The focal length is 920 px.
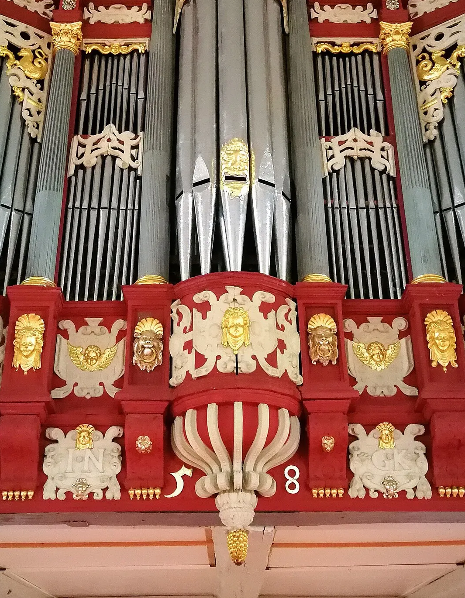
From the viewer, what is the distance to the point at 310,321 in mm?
4517

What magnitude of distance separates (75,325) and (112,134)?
1320 mm

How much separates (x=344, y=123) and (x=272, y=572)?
300 centimetres

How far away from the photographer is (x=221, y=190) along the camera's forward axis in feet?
15.8

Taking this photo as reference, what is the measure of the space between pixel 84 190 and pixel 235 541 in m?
2.17

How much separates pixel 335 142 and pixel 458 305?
130 centimetres

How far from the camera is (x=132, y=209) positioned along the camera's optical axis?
5167mm

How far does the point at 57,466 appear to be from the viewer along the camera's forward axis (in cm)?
440

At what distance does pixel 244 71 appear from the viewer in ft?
17.3

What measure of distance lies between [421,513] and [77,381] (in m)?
1.75

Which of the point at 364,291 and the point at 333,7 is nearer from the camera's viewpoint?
the point at 364,291

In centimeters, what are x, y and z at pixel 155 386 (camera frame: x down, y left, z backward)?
(40, 36, -436)

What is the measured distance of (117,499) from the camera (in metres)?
4.33

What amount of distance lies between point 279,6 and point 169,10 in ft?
2.31

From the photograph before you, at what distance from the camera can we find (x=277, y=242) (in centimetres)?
478

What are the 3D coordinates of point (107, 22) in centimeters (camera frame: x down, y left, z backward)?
(-182, 83, -592)

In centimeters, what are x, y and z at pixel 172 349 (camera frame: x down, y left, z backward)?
(24, 28, -444)

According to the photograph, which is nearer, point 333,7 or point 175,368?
point 175,368

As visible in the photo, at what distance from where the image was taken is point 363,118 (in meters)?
5.55

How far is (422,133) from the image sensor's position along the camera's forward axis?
17.7 feet
